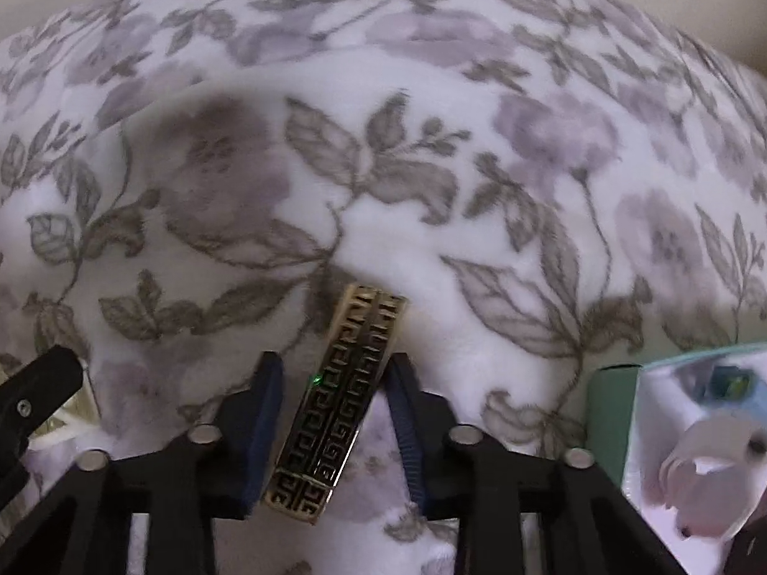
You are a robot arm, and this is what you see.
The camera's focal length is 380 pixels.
In the real world, how wide is the bar clip at 339,406?
=> The bar clip at 339,406: about 2.0 cm.
How far off is the bar clip at 339,406 from the green-edged box at 619,421?
=> They're about 9.3 cm apart.
